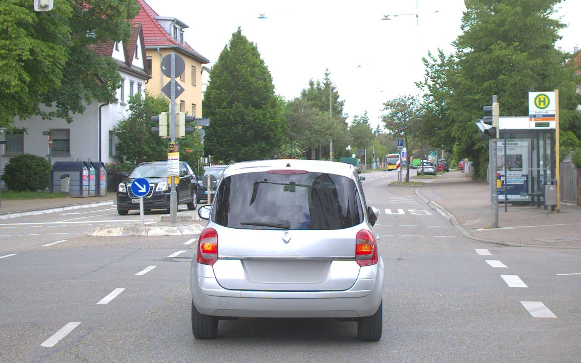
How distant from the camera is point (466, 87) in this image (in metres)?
72.2

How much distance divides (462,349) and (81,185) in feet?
145

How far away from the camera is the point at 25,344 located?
10115 mm

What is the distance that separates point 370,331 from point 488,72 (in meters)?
60.8

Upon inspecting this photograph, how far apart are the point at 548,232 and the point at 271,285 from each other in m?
18.5

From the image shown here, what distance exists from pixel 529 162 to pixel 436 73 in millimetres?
38170

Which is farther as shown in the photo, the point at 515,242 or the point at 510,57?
the point at 510,57

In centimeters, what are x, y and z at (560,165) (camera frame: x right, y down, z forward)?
(873, -50, 3742)

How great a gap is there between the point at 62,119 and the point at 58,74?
48.8 ft

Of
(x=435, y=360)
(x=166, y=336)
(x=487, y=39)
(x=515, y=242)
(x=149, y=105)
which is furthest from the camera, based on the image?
(x=487, y=39)

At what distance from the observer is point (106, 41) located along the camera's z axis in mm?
53344

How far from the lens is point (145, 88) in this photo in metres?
69.3

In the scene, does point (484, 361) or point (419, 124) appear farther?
point (419, 124)

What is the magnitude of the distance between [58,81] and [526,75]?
2866cm

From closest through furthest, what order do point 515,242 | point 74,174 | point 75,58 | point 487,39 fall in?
point 515,242 → point 75,58 → point 74,174 → point 487,39

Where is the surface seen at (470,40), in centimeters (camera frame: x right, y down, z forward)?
(1132, -883, 7268)

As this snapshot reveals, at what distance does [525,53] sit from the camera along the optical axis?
66818 mm

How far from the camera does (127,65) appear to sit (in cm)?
5845

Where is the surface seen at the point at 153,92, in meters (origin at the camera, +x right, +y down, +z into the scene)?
(-8.40, -5.41, 71.08)

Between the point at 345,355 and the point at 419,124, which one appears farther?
the point at 419,124

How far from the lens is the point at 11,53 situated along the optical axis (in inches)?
1763

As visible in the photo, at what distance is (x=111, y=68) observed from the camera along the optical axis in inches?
2070

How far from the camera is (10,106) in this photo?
153 feet
